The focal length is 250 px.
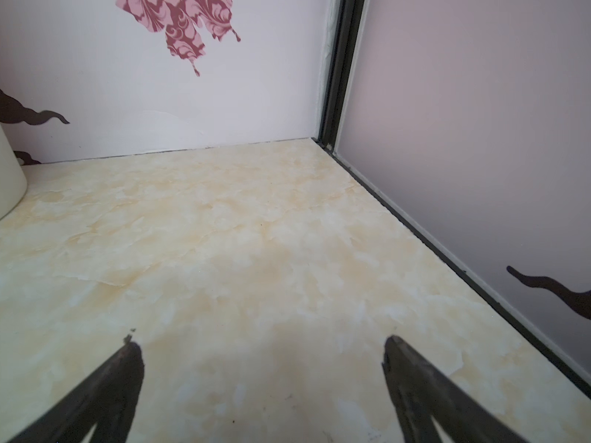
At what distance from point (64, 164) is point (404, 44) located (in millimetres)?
539

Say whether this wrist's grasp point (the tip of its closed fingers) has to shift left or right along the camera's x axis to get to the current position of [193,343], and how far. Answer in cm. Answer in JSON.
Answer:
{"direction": "left", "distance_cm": 6.5}

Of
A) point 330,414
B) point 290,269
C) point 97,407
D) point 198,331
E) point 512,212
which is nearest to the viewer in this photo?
point 97,407

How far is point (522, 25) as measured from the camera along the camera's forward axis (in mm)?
250

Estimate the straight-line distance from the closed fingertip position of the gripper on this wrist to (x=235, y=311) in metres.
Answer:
0.124

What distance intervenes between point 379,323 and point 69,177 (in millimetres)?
439

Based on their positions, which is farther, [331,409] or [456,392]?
[331,409]

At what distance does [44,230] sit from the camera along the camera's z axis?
246mm

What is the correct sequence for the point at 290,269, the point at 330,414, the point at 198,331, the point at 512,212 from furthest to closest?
the point at 512,212 > the point at 290,269 > the point at 198,331 > the point at 330,414

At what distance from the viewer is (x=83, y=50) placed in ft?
1.084

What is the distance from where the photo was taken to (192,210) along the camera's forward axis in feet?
0.985

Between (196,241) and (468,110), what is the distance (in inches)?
13.15

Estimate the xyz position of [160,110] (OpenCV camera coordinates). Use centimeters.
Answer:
(-24.6, -18.9, 41.7)

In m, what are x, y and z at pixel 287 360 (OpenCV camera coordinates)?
(-0.007, 0.096, 0.189)

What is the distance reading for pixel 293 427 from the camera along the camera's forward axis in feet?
0.526

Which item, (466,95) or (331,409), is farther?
(466,95)

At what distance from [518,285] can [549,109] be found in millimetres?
163

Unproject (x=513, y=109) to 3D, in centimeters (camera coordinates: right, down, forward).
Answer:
(20.9, -10.3, 26.8)

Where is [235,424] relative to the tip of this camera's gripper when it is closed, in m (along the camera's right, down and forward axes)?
(-0.024, 0.072, 0.060)

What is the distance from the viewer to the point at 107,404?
0.070 meters

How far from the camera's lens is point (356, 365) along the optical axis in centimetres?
19.4

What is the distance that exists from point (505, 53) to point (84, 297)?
44.7 cm

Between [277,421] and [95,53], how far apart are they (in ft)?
1.651

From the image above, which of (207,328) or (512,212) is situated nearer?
(207,328)

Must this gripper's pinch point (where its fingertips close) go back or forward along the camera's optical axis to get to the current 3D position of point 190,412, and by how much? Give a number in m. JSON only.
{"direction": "forward", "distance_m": 0.060}

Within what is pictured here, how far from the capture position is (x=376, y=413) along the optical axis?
17.4cm

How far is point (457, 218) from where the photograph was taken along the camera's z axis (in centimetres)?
33.9
